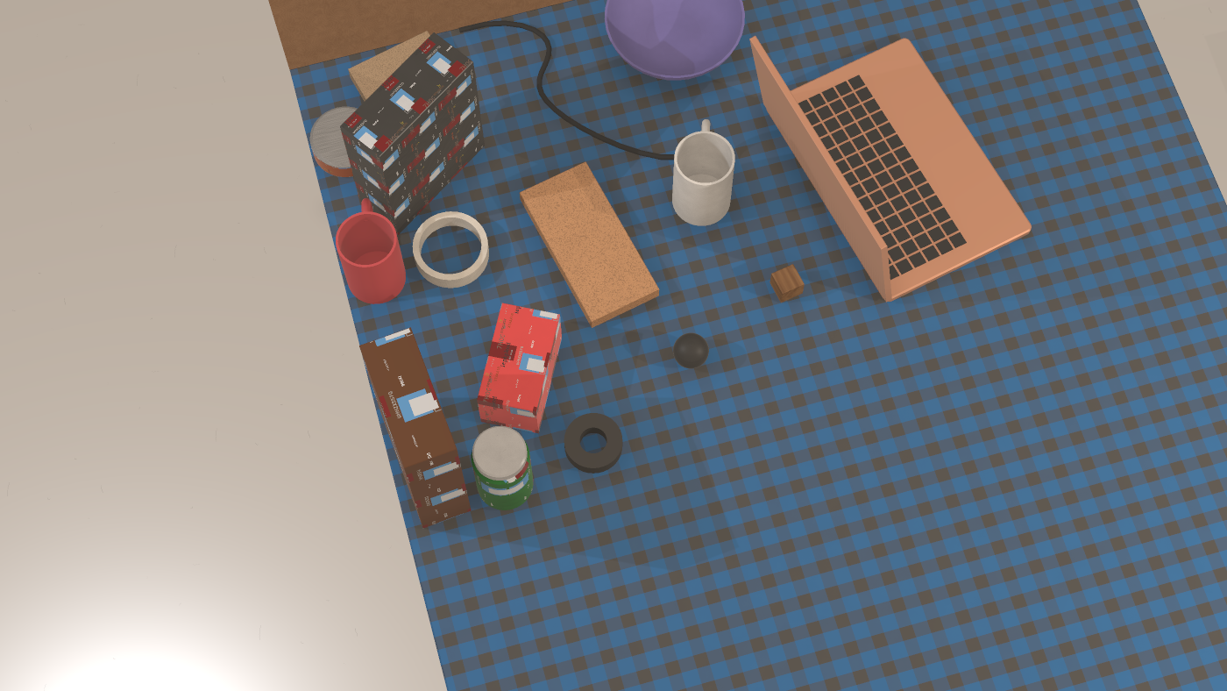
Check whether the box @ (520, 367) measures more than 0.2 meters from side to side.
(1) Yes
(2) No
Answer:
2
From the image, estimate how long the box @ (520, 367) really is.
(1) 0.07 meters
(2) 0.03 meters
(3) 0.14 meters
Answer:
3
